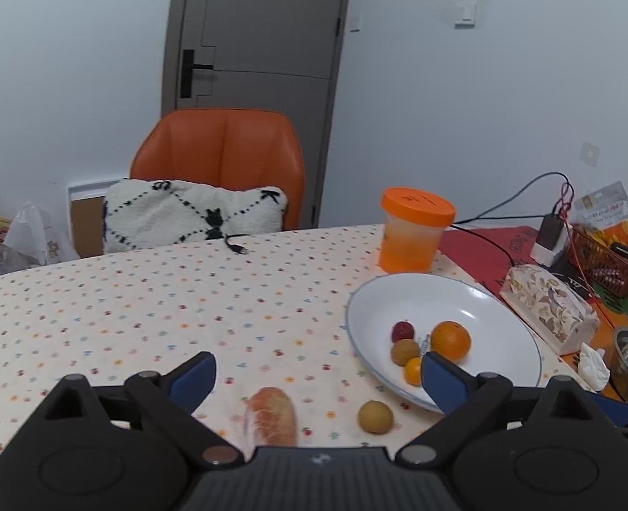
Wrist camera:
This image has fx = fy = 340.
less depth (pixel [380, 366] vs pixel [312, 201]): pixel [380, 366]
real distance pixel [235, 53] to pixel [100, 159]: 78.0 centimeters
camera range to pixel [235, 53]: 133.3 centimeters
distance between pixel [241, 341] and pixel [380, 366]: 13.1 centimeters
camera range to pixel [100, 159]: 129.3 centimeters
